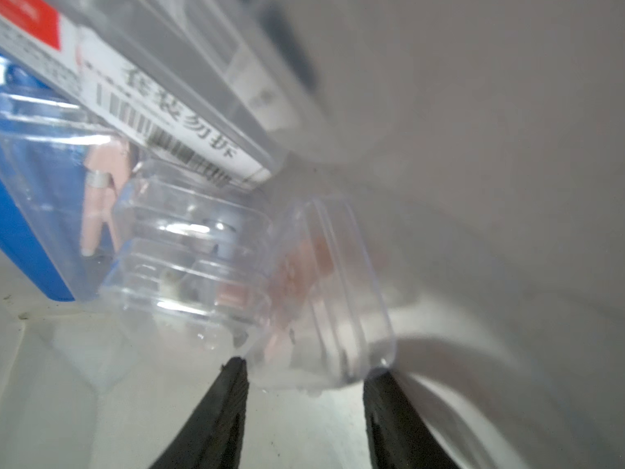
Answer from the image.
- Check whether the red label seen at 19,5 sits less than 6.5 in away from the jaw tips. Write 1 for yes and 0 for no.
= 1
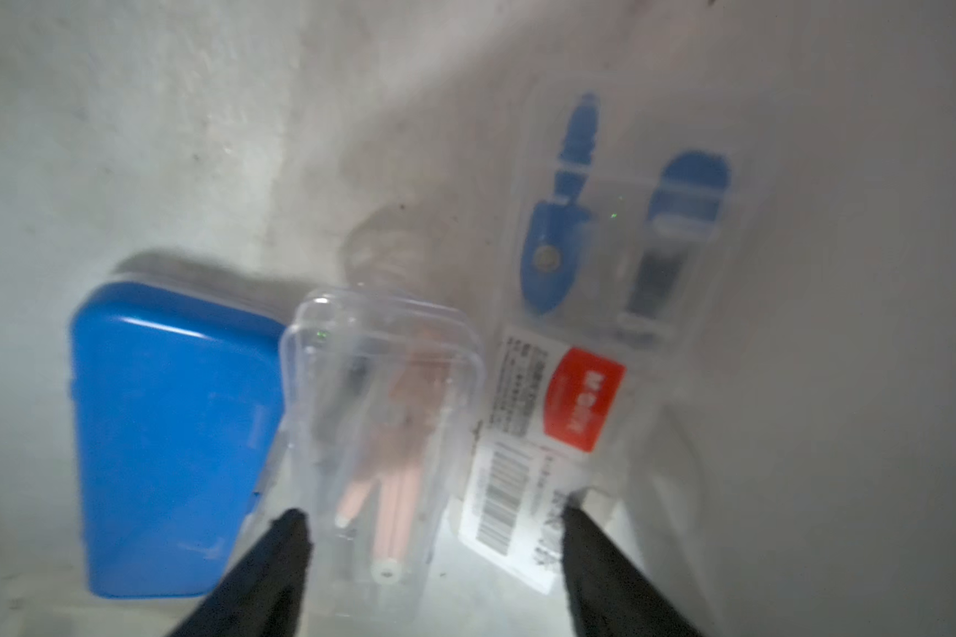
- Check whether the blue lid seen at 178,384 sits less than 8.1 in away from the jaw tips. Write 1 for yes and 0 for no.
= 1
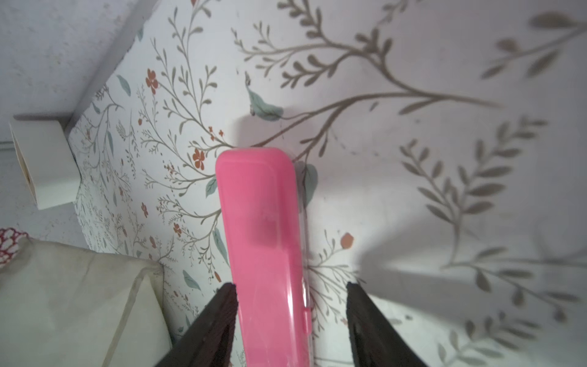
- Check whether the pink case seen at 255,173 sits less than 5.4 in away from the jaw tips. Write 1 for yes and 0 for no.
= 1
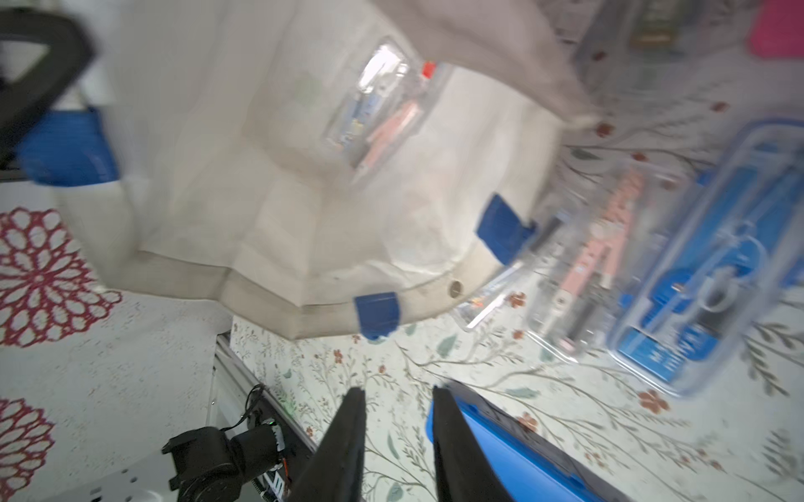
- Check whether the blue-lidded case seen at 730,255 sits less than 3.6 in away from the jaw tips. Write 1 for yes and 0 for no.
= 0
